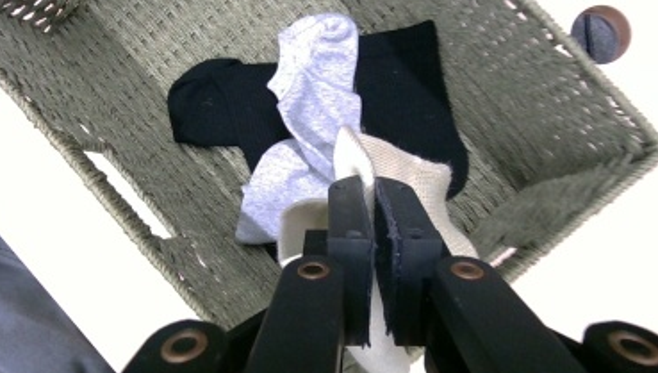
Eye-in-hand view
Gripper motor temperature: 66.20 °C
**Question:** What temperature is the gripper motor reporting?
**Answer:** 66.20 °C

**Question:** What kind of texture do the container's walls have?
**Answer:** A woven, wicker-like texture

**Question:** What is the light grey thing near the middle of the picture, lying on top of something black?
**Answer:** It is a light grey sock.

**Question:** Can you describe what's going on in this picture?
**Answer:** A black two-fingered gripper is pinching a piece of white fabric above a grey-green woven basket on a white surface. Inside the basket lie a light grey sock and a black fabric item that also looks like a sock.

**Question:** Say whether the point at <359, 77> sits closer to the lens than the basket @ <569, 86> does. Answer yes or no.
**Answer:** no

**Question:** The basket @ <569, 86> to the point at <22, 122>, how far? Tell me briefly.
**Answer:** The distance is about 44.0 cm.

